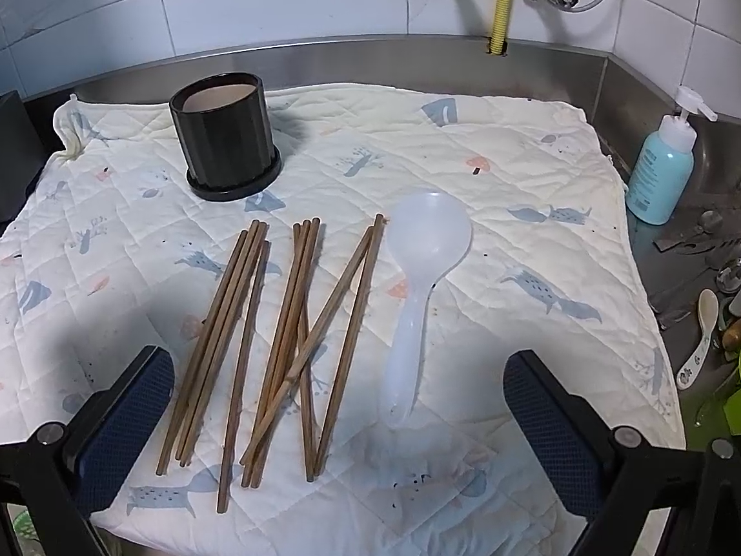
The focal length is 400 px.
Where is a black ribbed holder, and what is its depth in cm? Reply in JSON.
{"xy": [221, 119], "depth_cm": 36.5}
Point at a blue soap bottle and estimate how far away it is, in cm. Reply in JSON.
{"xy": [662, 169], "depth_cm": 31.6}
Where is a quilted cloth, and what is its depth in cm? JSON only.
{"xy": [439, 519], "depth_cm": 18.4}
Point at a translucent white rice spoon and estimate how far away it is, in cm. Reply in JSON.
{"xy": [429, 225], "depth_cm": 37.0}
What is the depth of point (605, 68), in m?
0.448
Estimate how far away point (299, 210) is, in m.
0.405
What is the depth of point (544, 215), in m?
0.366
